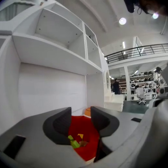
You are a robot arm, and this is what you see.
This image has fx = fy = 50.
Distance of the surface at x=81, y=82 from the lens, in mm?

589 millimeters.

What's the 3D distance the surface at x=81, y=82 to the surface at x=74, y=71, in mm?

181 millimeters.

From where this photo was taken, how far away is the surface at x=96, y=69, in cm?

44.4 centimeters.

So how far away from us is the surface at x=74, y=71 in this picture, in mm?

452 millimeters.

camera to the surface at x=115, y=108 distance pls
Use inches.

35.5 inches.

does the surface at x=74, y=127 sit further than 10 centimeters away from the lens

Yes.

